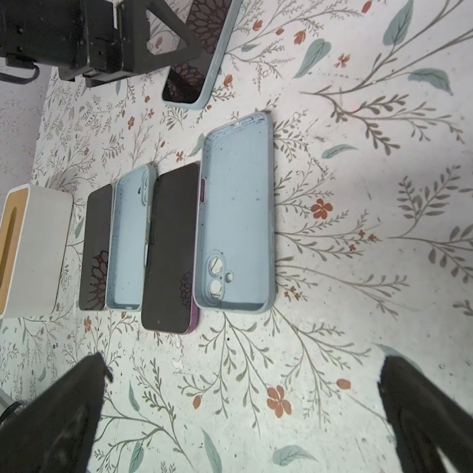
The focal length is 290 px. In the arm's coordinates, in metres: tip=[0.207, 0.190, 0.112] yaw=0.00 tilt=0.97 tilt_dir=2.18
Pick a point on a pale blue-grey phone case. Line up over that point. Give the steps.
Pale blue-grey phone case: at (235, 210)
Spot straight below the gripper: (354, 343)
Error right in the image ~ -0.089 m
Error up in the image ~ 0.090 m
Image right, in the arm's axes = (cos(yaw), sin(yaw)) = (cos(0.00), sin(0.00)) = (1.000, 0.000)
Image up, in the arm's axes = (-sin(yaw), cos(yaw)) = (0.000, 1.000)
Move = error right * image right + error up * image up = -0.089 * (1.000, 0.000) + 0.090 * (0.000, 1.000) = (-0.089, 0.090) m
Target = tip + move = (0.207, 0.190) + (-0.089, 0.090) = (0.118, 0.280) m
Length of the move = sqrt((-0.089)**2 + 0.090**2) = 0.127 m
Lined up before the move (within 0.02 m)? 0.127 >= 0.02, so no
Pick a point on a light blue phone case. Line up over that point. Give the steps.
Light blue phone case: at (198, 105)
Spot straight below the gripper: (354, 343)
Error right in the image ~ -0.136 m
Error up in the image ~ 0.201 m
Image right, in the arm's axes = (cos(yaw), sin(yaw)) = (cos(0.00), sin(0.00)) = (1.000, 0.000)
Image up, in the arm's axes = (-sin(yaw), cos(yaw)) = (0.000, 1.000)
Move = error right * image right + error up * image up = -0.136 * (1.000, 0.000) + 0.201 * (0.000, 1.000) = (-0.136, 0.201) m
Target = tip + move = (0.207, 0.190) + (-0.136, 0.201) = (0.071, 0.391) m
Length of the move = sqrt((-0.136)**2 + 0.201**2) = 0.243 m
Lined up before the move (within 0.02 m)? 0.243 >= 0.02, so no
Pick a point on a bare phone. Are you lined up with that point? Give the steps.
Bare phone: at (169, 308)
Spot straight below the gripper: (354, 343)
Error right in the image ~ -0.160 m
Error up in the image ~ 0.014 m
Image right, in the arm's axes = (cos(yaw), sin(yaw)) = (cos(0.00), sin(0.00)) = (1.000, 0.000)
Image up, in the arm's axes = (-sin(yaw), cos(yaw)) = (0.000, 1.000)
Move = error right * image right + error up * image up = -0.160 * (1.000, 0.000) + 0.014 * (0.000, 1.000) = (-0.160, 0.014) m
Target = tip + move = (0.207, 0.190) + (-0.160, 0.014) = (0.047, 0.204) m
Length of the move = sqrt((-0.160)**2 + 0.014**2) = 0.161 m
Lined up (within 0.02 m)? 0.161 >= 0.02, so no
